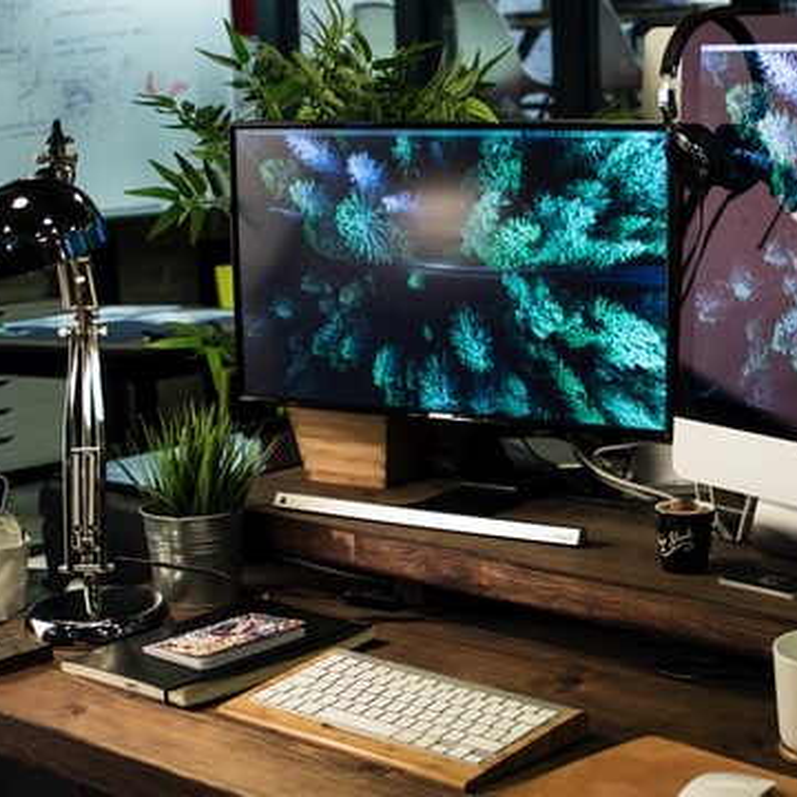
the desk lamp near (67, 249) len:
48 centimetres
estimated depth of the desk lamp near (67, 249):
235 centimetres
